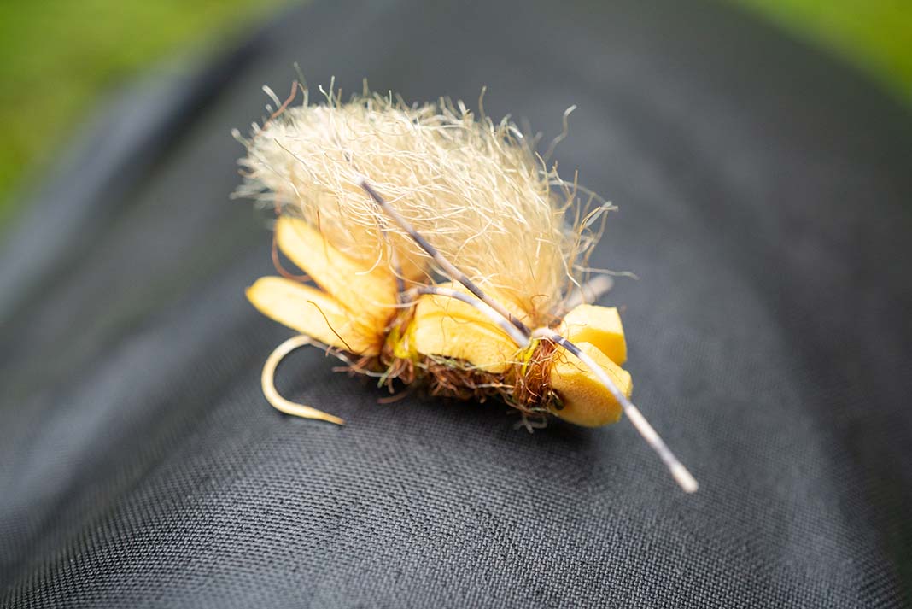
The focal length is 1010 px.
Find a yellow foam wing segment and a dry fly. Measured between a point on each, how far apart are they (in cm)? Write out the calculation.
Yellow foam wing segment: at (312, 314), depth ≈ 5.7 cm
Dry fly: at (439, 258), depth ≈ 5.2 cm
Offset across the image ≈ 0.8 cm
Depth offset = 5.7 − 5.2 = 0.5 cm
Straight-line distance = √(offset across the image² + depth offset²) = √(0.8² + 0.5²) = 0.9 cm
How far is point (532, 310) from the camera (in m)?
0.056
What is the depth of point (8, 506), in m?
0.070
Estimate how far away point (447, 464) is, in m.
0.058
